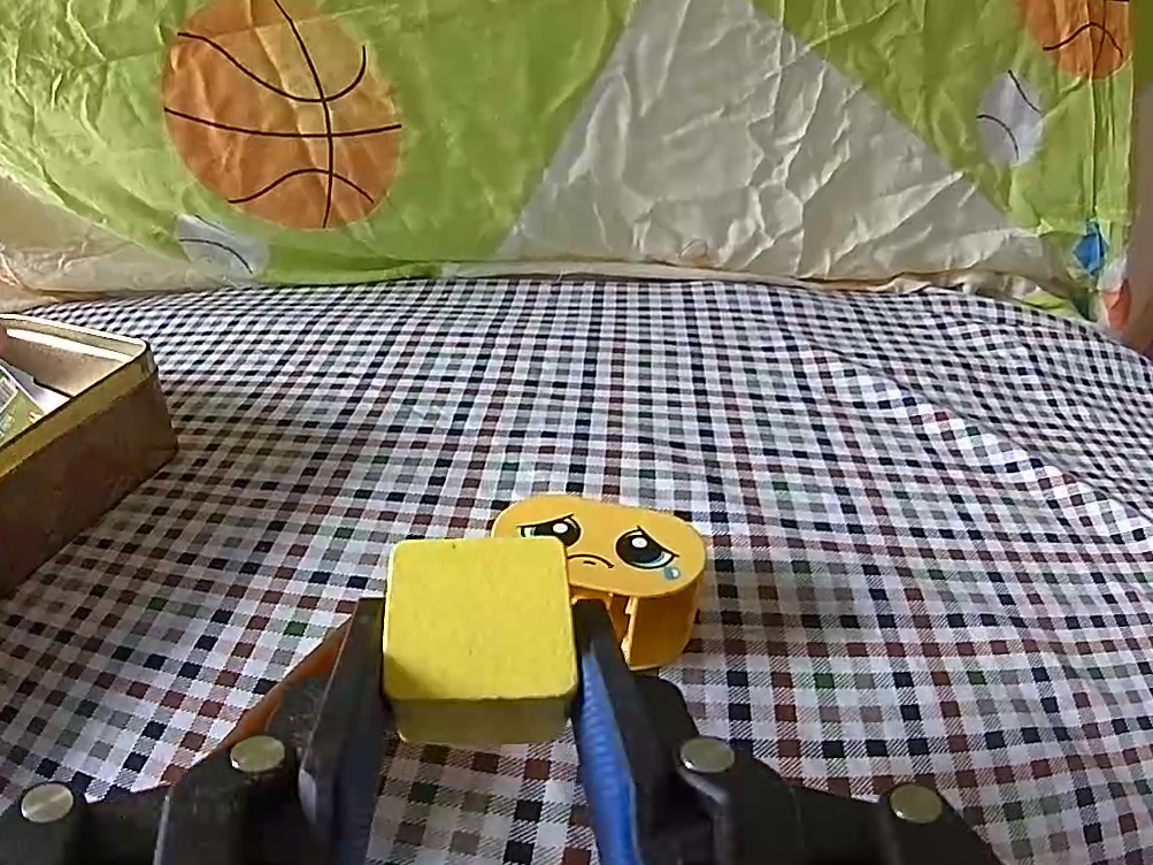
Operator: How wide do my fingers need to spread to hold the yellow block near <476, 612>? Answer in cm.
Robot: 2.8cm
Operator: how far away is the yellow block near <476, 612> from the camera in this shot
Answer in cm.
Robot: 10.6cm
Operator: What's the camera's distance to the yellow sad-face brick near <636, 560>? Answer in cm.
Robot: 18.9cm
